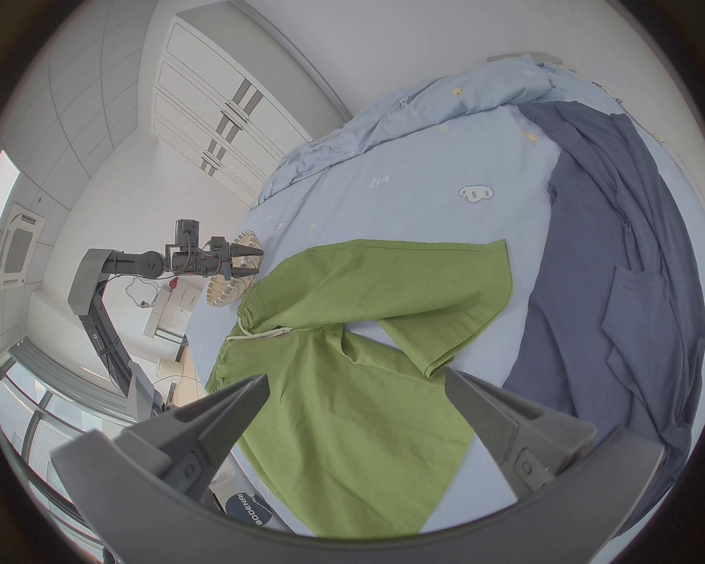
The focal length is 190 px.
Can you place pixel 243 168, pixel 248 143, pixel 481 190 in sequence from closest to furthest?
1. pixel 481 190
2. pixel 248 143
3. pixel 243 168

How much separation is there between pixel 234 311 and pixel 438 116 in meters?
0.824

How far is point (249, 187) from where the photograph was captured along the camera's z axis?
5.944ft

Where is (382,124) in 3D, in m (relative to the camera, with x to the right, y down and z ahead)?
(0.099, -0.496, 0.485)

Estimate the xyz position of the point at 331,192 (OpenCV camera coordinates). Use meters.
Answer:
(-0.060, -0.265, 0.524)

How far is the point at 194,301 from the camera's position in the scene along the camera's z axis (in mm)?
2405

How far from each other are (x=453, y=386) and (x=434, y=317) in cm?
12.0

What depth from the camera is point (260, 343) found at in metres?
0.325

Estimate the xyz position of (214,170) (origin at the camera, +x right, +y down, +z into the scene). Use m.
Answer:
(-1.536, -1.255, 1.648)

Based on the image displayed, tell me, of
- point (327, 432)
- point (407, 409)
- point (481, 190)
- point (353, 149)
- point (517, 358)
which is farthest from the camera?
point (353, 149)

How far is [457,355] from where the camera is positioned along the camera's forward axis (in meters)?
0.169

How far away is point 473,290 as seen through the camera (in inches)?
6.66

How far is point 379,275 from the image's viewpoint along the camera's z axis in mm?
259

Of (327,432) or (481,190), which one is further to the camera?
(481,190)

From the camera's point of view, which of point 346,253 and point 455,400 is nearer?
point 455,400

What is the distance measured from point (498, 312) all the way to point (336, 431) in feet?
0.708

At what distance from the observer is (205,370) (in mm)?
496

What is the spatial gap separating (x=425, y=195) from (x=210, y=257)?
0.463 metres

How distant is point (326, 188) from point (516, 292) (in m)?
0.563

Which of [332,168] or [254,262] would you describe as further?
[332,168]

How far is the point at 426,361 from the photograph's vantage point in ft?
0.518

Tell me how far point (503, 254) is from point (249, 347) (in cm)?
43.0

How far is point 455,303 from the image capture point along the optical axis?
179mm
